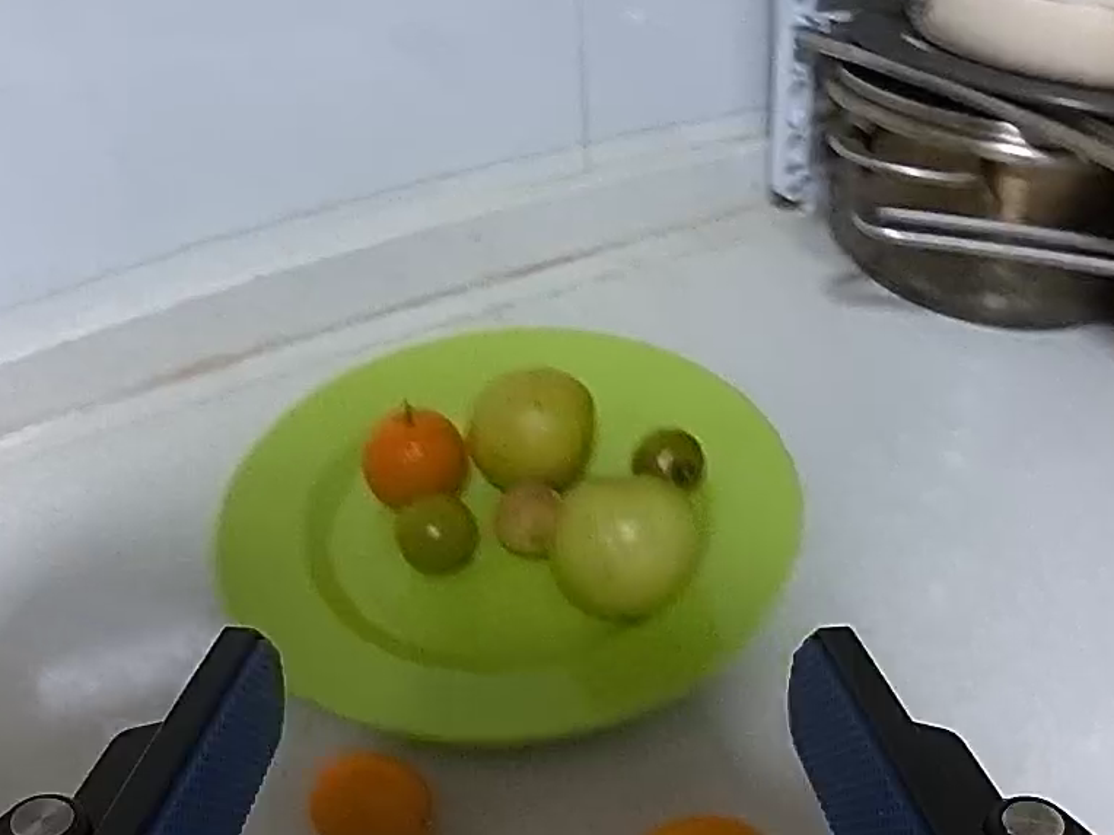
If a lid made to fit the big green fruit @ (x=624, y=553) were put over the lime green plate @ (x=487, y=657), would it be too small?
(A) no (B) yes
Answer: (B) yes
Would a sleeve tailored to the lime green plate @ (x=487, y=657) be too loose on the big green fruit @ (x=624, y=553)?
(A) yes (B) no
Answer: (A) yes
